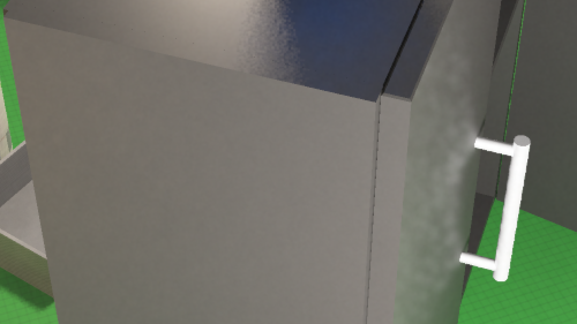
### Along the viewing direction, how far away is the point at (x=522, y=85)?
About 1.2m.

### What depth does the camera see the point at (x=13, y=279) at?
About 1.3m.

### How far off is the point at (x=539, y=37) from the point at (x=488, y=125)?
About 0.1m.

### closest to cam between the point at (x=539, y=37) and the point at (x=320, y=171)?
The point at (x=320, y=171).

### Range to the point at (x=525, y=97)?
About 1.2m.

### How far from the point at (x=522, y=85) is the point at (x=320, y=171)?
About 0.6m.

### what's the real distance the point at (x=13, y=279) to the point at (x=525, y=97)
About 0.5m.

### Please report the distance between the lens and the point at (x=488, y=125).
About 1.3m.

